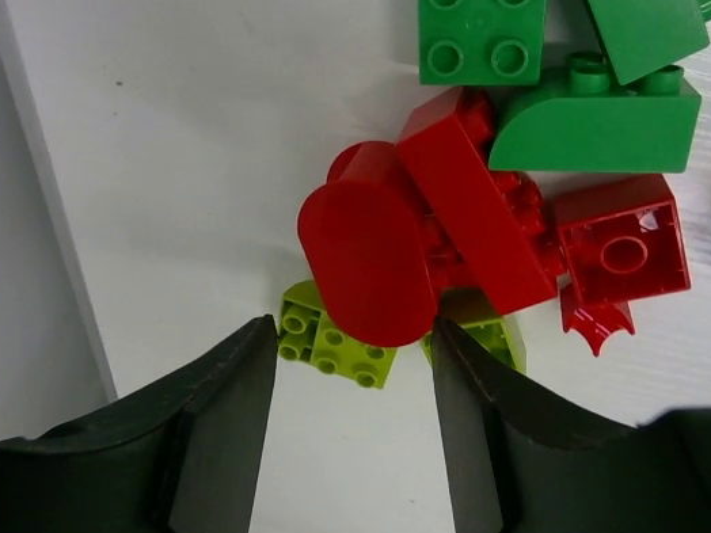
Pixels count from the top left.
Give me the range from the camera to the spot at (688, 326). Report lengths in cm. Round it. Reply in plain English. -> Judging by eye, the spot at (688, 326) is 18 cm from the camera.
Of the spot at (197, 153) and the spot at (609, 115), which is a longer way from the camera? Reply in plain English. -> Depth comparison of the spot at (197, 153) and the spot at (609, 115): the farther is the spot at (197, 153).
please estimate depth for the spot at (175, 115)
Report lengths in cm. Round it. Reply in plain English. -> From where the picture was taken, the spot at (175, 115) is about 19 cm away.
